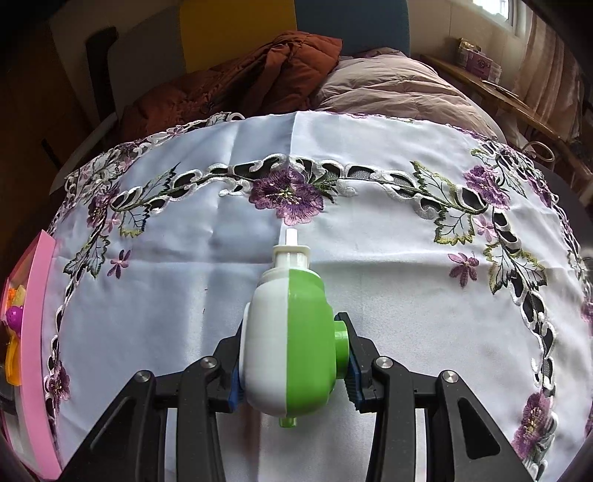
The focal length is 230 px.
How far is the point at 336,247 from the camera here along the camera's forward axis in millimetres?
145

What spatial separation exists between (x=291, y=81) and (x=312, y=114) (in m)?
0.211

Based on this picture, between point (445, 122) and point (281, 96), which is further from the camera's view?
point (281, 96)

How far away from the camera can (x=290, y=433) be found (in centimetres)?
9.3

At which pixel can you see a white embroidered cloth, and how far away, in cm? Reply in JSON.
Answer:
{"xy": [389, 289], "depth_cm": 12.9}

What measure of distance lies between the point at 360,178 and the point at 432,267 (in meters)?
0.092

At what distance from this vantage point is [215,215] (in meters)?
0.165

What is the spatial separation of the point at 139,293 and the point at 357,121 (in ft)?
0.915

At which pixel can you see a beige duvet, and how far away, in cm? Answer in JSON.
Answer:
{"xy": [400, 89], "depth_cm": 29.2}

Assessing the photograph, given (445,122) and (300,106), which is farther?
(300,106)

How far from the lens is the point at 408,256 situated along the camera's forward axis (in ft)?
0.454

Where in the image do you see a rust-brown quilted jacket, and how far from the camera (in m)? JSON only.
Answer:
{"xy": [252, 80], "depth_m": 0.358}

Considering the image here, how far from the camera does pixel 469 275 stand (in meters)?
0.128

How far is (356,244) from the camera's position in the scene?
14.5 centimetres

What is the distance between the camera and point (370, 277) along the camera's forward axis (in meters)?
0.134

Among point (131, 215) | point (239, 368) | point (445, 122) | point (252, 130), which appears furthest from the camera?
point (445, 122)

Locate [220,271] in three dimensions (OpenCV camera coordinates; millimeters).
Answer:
(-48, 8, 142)

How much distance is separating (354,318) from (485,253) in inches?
4.87

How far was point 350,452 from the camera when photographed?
0.278 ft

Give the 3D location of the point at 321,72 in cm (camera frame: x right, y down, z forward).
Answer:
(5.6, -38.7, 35.3)
